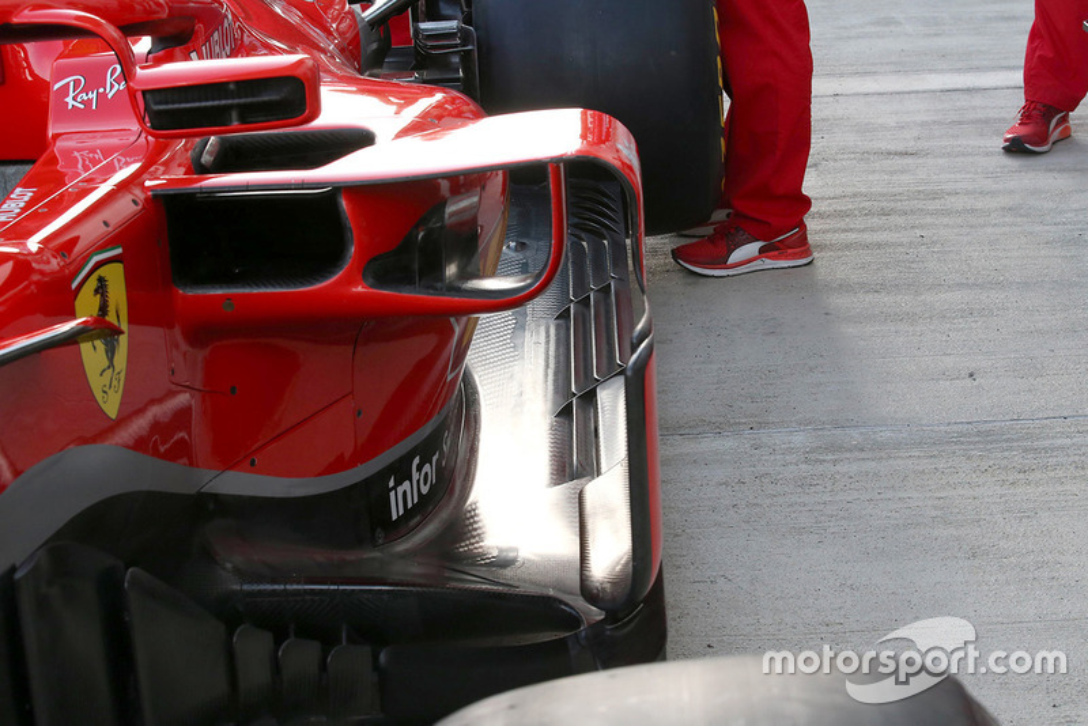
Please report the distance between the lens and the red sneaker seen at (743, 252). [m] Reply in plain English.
Measured from the camera, the red sneaker seen at (743, 252) is 3.14 m away.
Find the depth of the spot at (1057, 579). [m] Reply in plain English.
From where the picture was taken, the spot at (1057, 579) is about 2.07 m away.
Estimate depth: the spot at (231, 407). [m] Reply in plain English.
From the lens, the spot at (231, 407) is about 1.59 m away.
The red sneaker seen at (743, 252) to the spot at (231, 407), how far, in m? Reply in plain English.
distance from the red sneaker seen at (743, 252) to the spot at (231, 407) is roughly 1.71 m
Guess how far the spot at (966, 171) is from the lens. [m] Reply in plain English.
Seen from the camera, the spot at (966, 171) lies at a depth of 3.65 m.
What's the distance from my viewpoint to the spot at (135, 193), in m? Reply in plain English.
The distance between the lens and the spot at (135, 193) is 1.50 m.
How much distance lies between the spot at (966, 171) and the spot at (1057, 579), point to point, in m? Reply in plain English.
The direct distance between the spot at (966, 171) and the spot at (1057, 579) works out to 1.75 m.
